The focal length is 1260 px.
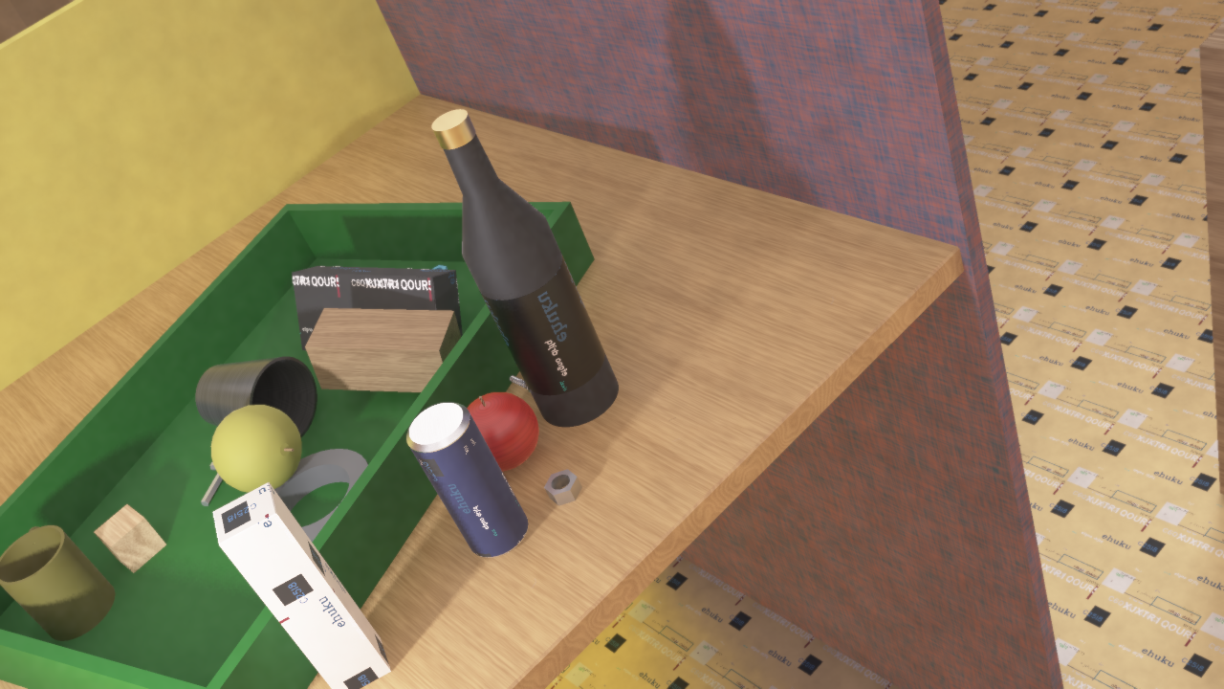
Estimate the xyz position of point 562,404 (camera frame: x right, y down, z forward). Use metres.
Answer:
(-0.043, 0.053, 1.109)

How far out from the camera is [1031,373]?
7.491ft

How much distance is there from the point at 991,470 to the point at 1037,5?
2.276m

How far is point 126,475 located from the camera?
129.3cm

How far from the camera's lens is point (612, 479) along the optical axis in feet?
3.468

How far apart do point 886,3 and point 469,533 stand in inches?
21.36

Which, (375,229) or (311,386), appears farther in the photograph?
(375,229)

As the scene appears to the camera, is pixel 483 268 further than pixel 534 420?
No

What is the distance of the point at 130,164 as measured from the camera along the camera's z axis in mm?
1544

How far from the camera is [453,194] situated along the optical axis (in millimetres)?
1524

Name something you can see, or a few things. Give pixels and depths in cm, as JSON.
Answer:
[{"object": "mug", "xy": [56, 587], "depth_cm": 109.3}, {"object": "block", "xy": [130, 538], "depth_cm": 115.6}]

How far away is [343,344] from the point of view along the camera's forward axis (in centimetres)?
118.0

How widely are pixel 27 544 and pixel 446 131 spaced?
1.808 ft

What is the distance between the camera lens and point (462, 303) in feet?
4.365

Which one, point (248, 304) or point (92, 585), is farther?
point (248, 304)

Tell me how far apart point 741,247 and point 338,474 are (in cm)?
44.6

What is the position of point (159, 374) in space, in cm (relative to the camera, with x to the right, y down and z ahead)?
(-47.6, 3.2, 132.4)

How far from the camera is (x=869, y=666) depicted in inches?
75.52
